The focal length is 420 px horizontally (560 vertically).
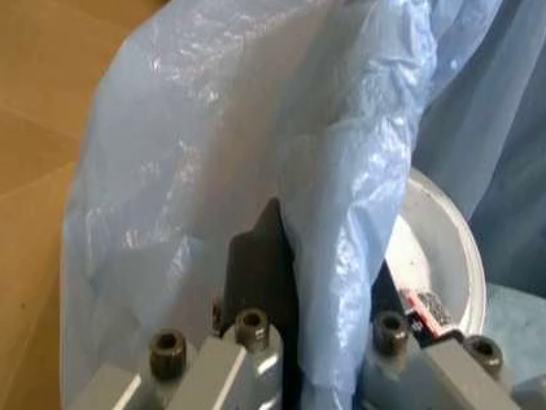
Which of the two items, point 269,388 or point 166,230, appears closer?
point 269,388

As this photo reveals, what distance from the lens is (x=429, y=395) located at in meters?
0.080

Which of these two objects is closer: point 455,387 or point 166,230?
point 455,387

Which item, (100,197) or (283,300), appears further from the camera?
(100,197)

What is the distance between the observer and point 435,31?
0.388ft

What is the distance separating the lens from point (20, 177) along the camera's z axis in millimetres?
443

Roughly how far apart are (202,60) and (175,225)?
0.161 ft

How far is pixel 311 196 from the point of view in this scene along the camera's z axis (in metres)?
0.104

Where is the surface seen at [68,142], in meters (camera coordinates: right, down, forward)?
(-0.232, -0.053, 0.469)

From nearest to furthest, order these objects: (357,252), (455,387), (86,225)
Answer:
(455,387) < (357,252) < (86,225)

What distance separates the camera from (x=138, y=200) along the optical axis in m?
0.156

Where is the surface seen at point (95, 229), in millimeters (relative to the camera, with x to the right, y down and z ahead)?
(-66, 7, 153)

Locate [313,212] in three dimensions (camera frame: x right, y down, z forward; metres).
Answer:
(0.010, 0.001, 0.102)

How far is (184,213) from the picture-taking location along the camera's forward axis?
15.6cm

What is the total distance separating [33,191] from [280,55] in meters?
0.380

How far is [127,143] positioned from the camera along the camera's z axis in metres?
0.157

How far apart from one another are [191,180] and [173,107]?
0.90 inches

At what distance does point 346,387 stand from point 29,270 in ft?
1.335

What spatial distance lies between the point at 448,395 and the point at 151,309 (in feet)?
0.338

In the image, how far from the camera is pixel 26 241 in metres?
0.418

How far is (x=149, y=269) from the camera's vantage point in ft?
0.493

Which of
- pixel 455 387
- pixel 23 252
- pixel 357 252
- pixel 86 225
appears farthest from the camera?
pixel 23 252

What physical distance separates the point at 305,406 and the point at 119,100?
0.362 feet
